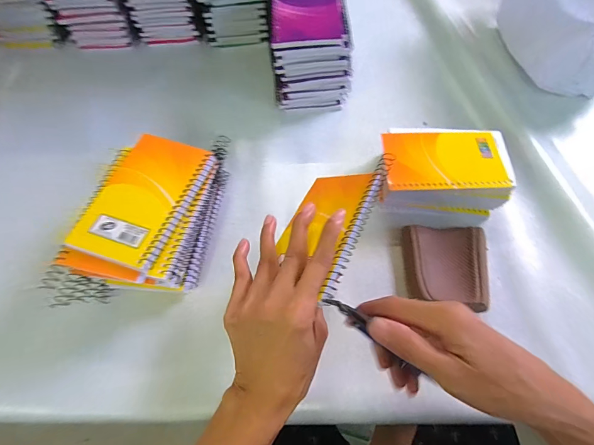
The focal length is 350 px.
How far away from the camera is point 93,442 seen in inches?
41.22

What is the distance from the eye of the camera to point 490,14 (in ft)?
1.88

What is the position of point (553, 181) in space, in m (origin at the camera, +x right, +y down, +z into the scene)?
(0.312, -0.050, 0.402)

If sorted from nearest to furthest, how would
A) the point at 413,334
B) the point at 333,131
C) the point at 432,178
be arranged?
the point at 413,334 < the point at 432,178 < the point at 333,131

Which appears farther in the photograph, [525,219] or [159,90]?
[159,90]

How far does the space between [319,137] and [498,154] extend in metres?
0.22

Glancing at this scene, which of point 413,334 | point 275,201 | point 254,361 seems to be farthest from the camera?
point 275,201

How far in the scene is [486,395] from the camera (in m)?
0.20

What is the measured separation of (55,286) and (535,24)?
650 millimetres

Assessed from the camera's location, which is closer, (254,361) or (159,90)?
(254,361)

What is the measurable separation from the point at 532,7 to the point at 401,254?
15.92 inches

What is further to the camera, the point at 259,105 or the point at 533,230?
the point at 259,105

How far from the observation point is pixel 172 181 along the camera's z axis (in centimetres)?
34.8

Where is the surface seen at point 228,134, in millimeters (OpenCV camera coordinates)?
(-93, -122, 486)

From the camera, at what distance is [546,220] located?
0.38 meters

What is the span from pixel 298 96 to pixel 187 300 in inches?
11.67

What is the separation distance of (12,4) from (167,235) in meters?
0.49

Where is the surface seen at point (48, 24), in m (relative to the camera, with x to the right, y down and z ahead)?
(-0.380, -0.305, 0.559)

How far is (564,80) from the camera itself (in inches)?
17.09

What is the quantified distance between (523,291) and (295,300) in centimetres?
26.3

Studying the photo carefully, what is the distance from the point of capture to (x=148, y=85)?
0.55 m

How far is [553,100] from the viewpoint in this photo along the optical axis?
1.506 ft

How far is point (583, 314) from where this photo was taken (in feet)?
1.10
